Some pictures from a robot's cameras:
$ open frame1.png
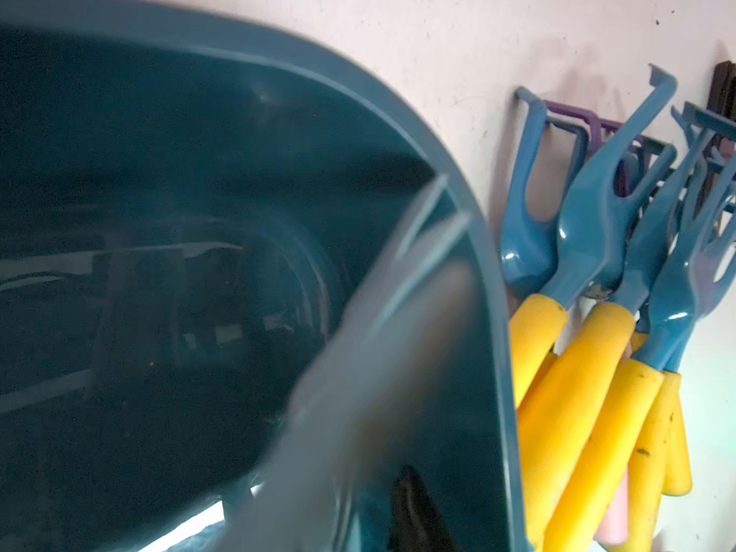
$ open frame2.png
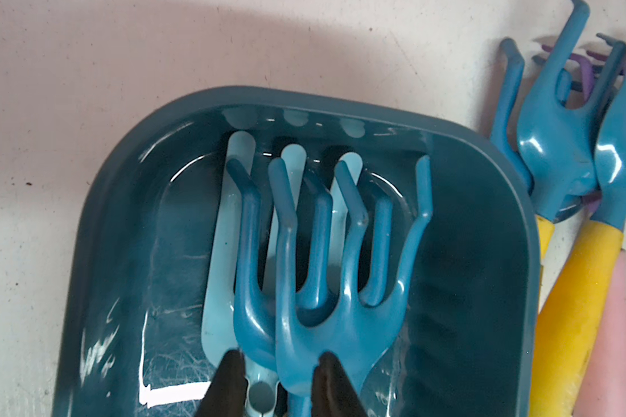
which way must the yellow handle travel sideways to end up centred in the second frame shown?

left

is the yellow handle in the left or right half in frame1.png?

right

